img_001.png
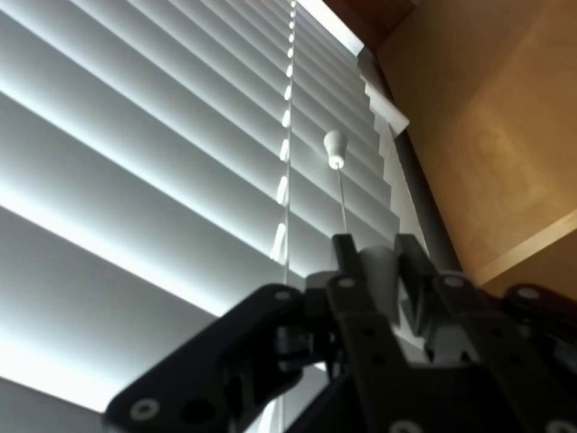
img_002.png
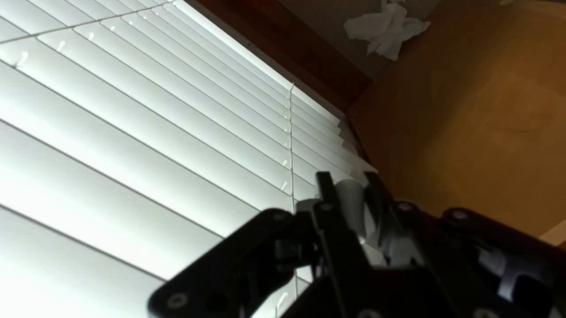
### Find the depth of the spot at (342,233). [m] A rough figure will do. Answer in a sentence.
The range from the camera to the spot at (342,233) is 0.10 metres.

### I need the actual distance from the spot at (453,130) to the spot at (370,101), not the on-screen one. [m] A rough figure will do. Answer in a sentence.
The real-world distance between the spot at (453,130) and the spot at (370,101) is approximately 0.39 metres.

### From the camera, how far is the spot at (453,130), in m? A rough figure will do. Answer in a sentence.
The depth at the spot at (453,130) is 0.67 metres.

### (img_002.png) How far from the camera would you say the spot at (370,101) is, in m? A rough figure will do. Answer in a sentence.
In camera coordinates, the spot at (370,101) has a depth of 1.03 metres.

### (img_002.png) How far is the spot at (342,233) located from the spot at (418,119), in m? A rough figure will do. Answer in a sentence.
Taking depth into account, the spot at (342,233) and the spot at (418,119) are 0.75 metres apart.

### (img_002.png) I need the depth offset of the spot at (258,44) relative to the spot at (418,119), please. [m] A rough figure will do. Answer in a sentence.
How much farther the spot at (258,44) is than the spot at (418,119) from the camera: 0.26 metres.

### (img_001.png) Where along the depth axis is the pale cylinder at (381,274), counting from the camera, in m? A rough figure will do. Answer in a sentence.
Seen from the camera, the pale cylinder at (381,274) lies at a depth of 0.16 metres.

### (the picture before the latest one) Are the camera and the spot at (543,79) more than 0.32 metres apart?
yes

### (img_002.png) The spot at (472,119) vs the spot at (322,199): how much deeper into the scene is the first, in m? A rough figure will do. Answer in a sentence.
The spot at (472,119) is more remote from the camera than the spot at (322,199) by 0.50 metres.

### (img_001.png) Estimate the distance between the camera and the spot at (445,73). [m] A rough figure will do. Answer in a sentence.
The spot at (445,73) appears at a camera distance of 0.84 metres.

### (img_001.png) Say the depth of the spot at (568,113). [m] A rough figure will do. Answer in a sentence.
From the lens, the spot at (568,113) is about 0.58 metres away.

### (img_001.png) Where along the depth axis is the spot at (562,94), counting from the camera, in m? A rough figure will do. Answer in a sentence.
The picture puts the spot at (562,94) at a depth of 0.60 metres.

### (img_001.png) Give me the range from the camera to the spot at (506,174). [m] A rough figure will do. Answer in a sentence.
Relative to the camera, the spot at (506,174) sits at a depth of 0.61 metres.

